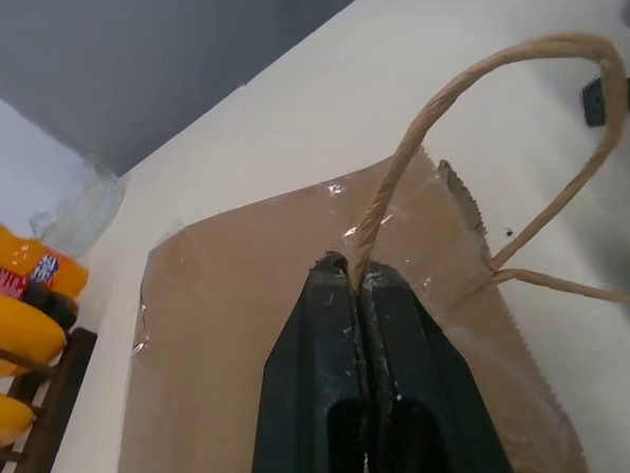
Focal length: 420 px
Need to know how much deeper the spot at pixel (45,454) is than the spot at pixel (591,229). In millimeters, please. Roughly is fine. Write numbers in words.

one hundred sixty-four millimetres

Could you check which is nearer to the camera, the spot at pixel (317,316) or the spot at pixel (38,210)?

the spot at pixel (317,316)

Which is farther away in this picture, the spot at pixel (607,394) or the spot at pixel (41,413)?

the spot at pixel (41,413)

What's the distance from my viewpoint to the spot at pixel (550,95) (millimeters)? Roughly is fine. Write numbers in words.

two hundred twenty-seven millimetres

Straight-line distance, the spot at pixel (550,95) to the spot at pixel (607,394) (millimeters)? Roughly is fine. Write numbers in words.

one hundred sixty millimetres

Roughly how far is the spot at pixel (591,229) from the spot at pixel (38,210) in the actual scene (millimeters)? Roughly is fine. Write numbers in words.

seven hundred forty-five millimetres

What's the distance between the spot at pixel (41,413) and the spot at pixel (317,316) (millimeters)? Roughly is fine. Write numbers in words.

three hundred ninety-five millimetres

